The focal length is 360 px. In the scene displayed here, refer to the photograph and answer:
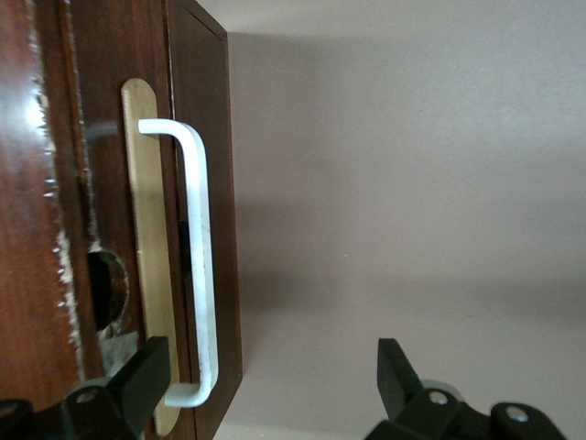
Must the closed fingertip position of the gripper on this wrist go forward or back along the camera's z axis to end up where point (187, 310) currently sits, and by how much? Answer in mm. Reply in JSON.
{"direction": "forward", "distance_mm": 81}

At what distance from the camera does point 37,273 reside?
14.2 cm

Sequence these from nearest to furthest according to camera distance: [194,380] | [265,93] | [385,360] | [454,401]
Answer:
[454,401] → [385,360] → [194,380] → [265,93]

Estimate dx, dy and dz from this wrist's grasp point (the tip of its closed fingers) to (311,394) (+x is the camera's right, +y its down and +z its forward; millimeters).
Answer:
(27, 118, 209)

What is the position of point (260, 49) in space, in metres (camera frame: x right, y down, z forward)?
(-0.032, -0.157, 0.320)

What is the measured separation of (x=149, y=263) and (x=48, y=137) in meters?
0.09

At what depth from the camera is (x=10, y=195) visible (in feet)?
0.45

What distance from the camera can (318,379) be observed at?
1.209 feet

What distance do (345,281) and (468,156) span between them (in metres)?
0.16

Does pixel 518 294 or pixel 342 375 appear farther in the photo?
pixel 342 375

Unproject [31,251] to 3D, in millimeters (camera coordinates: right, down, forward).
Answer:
(-105, 11, 140)

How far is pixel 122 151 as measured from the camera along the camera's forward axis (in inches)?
6.89

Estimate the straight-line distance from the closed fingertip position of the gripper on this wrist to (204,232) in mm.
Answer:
77

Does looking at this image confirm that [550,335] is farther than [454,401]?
Yes

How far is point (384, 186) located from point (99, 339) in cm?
25.1

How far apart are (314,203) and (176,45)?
0.570 feet

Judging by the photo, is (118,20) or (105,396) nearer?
(105,396)

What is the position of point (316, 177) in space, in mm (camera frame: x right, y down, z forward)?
(19, -43, 332)

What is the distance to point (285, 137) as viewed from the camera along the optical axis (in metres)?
0.33

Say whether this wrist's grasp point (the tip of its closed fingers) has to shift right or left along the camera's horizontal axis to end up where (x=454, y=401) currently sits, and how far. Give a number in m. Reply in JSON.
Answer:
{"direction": "right", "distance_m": 0.057}

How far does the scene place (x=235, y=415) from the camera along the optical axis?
1.290 ft

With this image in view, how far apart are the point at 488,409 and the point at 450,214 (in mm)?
197

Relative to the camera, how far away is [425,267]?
0.33 m

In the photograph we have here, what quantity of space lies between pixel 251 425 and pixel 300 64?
379 mm

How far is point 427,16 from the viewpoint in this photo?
29.4 centimetres

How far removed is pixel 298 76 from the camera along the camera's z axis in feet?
1.04

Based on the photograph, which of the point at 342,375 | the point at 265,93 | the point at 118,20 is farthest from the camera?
the point at 342,375
